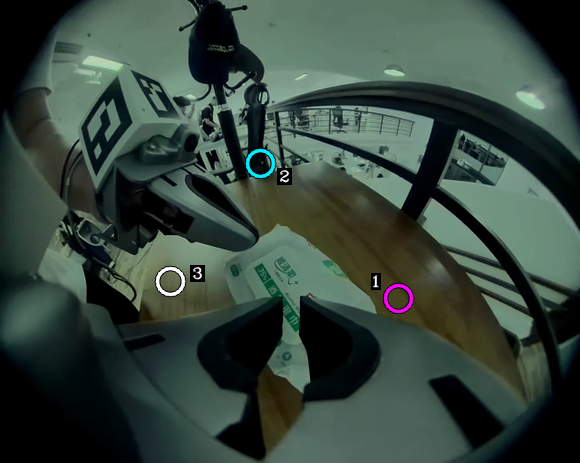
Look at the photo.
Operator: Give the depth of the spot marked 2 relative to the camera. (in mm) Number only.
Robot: 1043
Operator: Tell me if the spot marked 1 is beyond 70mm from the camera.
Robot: yep
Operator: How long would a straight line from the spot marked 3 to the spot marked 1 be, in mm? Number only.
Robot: 385
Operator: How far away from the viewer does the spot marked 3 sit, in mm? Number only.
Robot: 202
